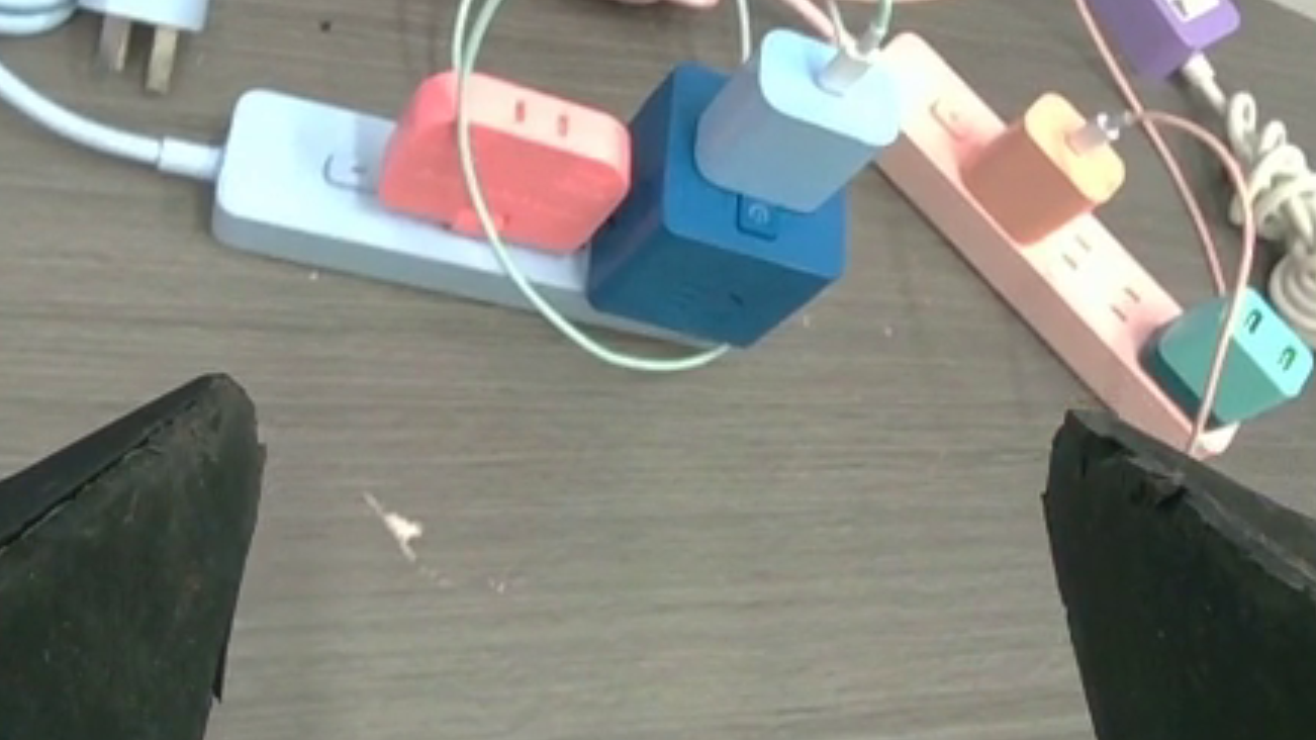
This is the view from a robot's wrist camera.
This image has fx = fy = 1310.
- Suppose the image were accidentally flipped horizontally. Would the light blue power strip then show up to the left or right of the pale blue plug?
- right
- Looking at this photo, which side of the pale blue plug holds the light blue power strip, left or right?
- left
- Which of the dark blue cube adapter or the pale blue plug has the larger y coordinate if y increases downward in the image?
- the dark blue cube adapter
